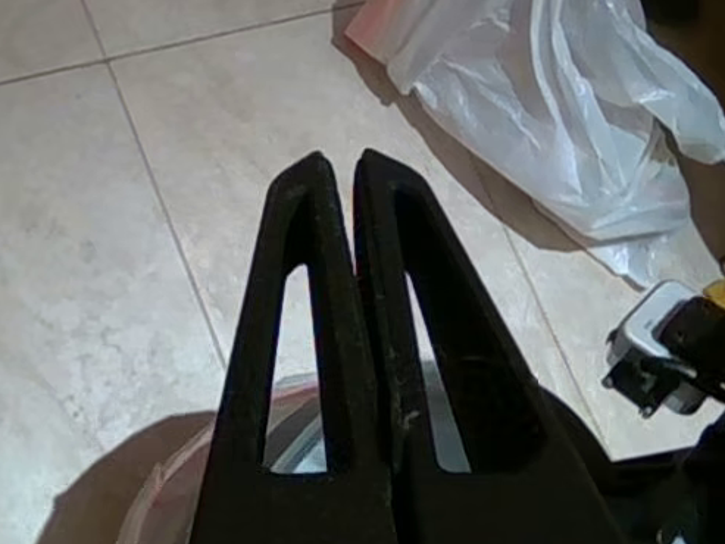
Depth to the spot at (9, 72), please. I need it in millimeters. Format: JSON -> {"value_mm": 780}
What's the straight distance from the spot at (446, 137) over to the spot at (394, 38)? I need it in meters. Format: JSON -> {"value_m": 0.129}
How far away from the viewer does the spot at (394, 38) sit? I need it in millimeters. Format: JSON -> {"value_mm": 810}
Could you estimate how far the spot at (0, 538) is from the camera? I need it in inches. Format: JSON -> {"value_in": 26.7}
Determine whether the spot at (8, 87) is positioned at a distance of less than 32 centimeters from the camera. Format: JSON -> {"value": false}
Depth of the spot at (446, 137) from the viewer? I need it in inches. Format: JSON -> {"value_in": 35.6}
